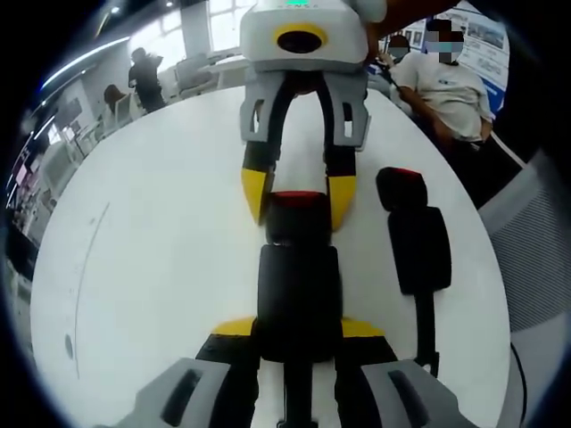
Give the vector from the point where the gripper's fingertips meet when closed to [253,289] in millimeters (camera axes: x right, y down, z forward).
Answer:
(-32, -15, 19)

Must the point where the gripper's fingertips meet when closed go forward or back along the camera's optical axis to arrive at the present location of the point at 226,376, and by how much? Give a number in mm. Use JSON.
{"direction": "back", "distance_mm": 64}

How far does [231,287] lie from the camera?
134mm

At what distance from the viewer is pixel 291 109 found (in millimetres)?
308

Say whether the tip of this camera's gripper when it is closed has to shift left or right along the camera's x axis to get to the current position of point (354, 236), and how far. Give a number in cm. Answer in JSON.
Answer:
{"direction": "right", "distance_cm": 5.0}

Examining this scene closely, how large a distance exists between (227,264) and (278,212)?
5.9cm

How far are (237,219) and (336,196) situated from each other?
9.0 centimetres

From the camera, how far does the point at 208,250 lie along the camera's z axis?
0.15 m

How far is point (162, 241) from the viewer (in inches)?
6.11

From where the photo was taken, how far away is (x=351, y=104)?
0.367 ft

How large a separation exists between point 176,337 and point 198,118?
39.5cm

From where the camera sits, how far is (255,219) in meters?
0.16

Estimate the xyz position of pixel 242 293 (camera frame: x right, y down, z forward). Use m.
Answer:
(-0.037, 0.047, 0.132)

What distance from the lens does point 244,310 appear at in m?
0.12

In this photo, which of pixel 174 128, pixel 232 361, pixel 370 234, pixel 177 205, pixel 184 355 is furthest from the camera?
pixel 174 128

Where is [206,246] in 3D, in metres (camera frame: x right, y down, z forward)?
(-0.075, 0.014, 0.153)

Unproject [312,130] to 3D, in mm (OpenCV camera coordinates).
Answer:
(30, -151, 257)

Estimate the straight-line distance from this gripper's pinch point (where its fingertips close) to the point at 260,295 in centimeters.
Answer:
3.0

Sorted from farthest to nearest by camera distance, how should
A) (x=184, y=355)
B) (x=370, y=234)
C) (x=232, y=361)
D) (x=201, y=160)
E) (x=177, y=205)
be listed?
1. (x=201, y=160)
2. (x=177, y=205)
3. (x=370, y=234)
4. (x=184, y=355)
5. (x=232, y=361)

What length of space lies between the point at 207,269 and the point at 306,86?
0.597 feet

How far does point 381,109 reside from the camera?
13.28 inches

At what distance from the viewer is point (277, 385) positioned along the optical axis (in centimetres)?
9.5

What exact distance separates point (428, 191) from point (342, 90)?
0.17 meters

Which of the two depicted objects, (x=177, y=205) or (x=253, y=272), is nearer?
(x=253, y=272)

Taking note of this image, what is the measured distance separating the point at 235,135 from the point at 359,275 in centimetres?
25.4

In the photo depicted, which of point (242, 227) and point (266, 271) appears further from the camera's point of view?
point (242, 227)
